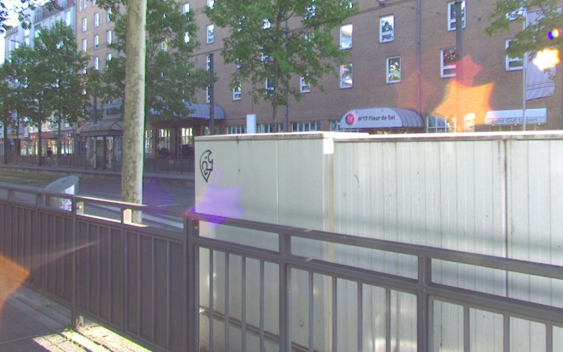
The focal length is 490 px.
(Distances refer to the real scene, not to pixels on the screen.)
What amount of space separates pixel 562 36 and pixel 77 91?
3584cm

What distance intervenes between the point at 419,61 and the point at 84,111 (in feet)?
86.9

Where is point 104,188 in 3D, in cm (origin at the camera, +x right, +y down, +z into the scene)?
(-806, 53, 2226)

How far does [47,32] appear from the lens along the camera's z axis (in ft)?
122

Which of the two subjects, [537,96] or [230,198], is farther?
[537,96]

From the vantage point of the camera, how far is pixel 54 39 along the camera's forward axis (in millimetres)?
37604

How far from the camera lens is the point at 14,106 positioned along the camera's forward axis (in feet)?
149

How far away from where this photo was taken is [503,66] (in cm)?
2711

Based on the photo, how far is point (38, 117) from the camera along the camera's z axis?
4238 cm

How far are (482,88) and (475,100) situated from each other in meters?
0.75

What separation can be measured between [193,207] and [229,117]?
30.0m

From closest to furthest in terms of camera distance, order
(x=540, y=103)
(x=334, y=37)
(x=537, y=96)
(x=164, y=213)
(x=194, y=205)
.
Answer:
(x=164, y=213) → (x=194, y=205) → (x=334, y=37) → (x=537, y=96) → (x=540, y=103)

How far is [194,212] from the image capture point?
42.6 ft

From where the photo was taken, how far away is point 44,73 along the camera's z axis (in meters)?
37.0

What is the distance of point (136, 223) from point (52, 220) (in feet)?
5.24

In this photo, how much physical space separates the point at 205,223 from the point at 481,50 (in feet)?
75.2

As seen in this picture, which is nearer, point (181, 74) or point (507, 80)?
point (507, 80)

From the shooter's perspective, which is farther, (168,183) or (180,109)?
(180,109)

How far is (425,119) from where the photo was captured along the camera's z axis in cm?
3057

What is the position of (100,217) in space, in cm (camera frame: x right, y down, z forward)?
(-382, 83, 1031)

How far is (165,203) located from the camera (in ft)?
50.6

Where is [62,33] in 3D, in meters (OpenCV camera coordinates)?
(-18.03, -11.33, 39.12)

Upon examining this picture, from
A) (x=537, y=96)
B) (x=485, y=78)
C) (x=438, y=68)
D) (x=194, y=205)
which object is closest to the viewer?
(x=194, y=205)
